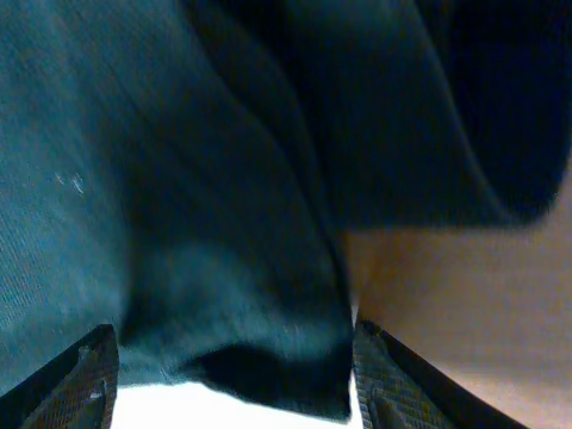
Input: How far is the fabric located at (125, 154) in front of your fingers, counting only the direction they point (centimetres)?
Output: 2.0cm.
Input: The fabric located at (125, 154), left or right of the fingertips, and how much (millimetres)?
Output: Left: 26mm.
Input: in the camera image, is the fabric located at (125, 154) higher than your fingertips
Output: Yes.
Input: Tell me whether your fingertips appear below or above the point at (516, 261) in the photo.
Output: Below.
